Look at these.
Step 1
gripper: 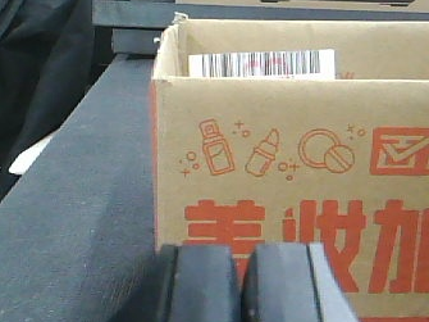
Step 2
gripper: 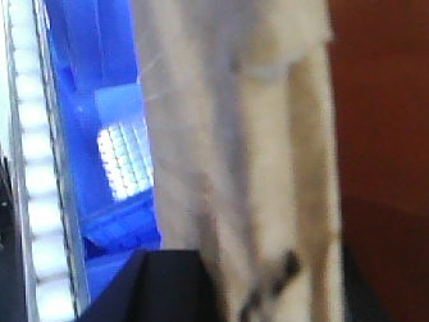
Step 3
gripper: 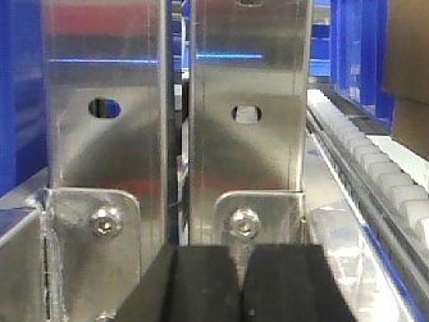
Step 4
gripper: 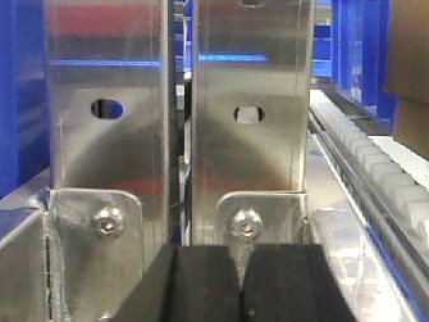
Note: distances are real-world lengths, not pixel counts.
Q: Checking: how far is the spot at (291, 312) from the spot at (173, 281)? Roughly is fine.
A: 0.02 m
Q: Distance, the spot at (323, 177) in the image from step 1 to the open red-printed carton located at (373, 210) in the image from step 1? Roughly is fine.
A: 0.03 m
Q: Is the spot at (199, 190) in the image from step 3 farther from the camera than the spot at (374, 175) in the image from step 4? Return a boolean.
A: false
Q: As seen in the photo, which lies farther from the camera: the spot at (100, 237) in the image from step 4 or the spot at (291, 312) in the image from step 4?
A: the spot at (100, 237) in the image from step 4
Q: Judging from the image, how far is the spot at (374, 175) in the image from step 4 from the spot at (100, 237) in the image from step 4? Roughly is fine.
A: 0.23 m
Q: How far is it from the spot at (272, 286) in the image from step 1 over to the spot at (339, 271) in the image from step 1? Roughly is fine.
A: 0.23 m
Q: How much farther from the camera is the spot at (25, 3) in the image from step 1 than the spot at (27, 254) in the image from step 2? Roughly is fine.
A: 0.60 m
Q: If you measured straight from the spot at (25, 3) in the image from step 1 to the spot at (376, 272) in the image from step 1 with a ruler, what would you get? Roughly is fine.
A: 0.91 m
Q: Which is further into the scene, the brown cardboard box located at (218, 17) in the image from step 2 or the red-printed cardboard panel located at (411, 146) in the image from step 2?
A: the red-printed cardboard panel
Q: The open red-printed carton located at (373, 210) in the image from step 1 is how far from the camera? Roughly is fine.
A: 0.30 m
